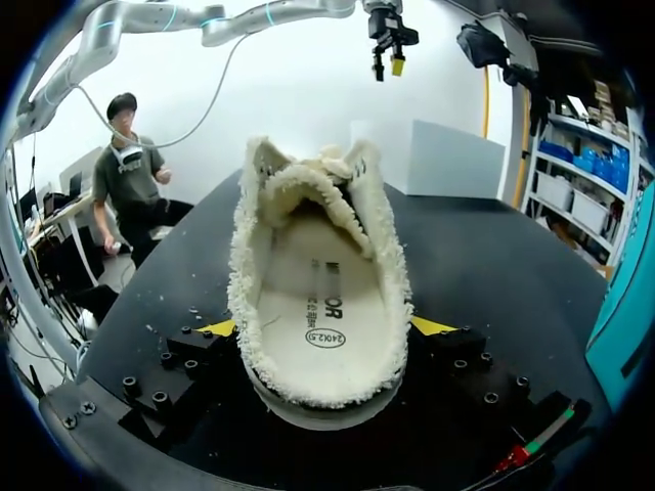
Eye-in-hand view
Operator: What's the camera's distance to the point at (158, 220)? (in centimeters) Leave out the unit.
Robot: 102.3
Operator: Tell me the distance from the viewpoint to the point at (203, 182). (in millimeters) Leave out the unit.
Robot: 1400
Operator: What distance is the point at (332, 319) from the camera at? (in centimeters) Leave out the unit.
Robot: 9.8
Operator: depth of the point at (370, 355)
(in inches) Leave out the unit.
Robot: 3.0
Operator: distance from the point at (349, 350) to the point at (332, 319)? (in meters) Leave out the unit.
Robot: 0.020
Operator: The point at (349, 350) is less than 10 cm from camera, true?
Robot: Yes.
